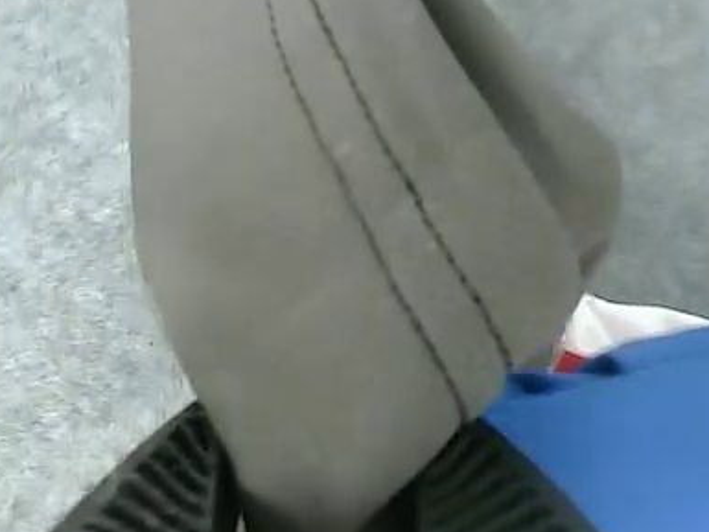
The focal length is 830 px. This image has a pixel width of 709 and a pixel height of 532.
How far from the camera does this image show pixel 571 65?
0.263 m

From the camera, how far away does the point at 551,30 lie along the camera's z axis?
263mm

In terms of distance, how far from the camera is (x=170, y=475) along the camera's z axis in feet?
0.343

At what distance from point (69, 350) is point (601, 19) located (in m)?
0.201

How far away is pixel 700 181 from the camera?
0.852 ft

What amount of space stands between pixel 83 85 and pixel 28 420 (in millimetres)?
111

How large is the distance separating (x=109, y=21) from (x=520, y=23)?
0.434ft

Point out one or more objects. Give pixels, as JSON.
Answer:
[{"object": "olive-grey shirt", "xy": [354, 212]}]

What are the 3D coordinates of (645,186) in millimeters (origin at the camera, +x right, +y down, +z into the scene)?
(91, -25, 261)

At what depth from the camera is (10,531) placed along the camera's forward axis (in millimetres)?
277

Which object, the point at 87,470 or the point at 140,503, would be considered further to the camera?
the point at 87,470

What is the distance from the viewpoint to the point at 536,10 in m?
0.264

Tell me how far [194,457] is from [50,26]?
21.1 cm

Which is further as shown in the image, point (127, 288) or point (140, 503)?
point (127, 288)

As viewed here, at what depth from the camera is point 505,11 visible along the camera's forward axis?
0.867ft

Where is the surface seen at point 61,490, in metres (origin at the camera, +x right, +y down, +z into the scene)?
(-0.095, 0.073, 0.275)

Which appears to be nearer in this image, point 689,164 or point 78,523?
point 78,523

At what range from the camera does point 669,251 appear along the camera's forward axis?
26.0 cm
